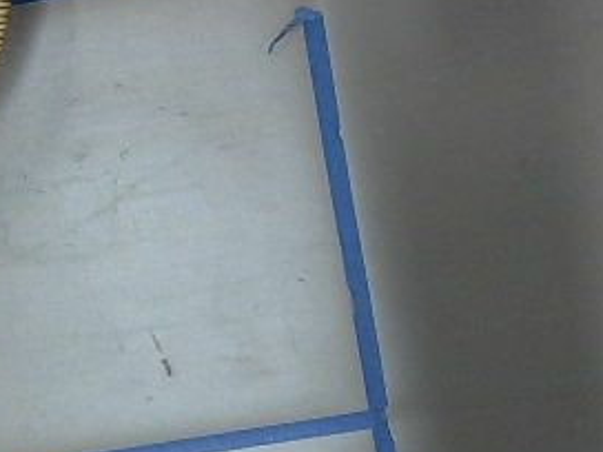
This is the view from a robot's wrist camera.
Give the 3D distance separating pixel [475, 47] and pixel [559, 419]. Round it. Tell me briefly. distance from pixel [475, 47] to pixel [559, 419] is roughly 8 inches
I want to know how far pixel [129, 395] is from the camera. Round it. Tell me briefly. Pixel [129, 395] lies at roughly 21 inches from the camera.
what depth is pixel [586, 342] at
Round it. Tell me briefly. The scene depth at pixel [586, 342] is 20 inches.
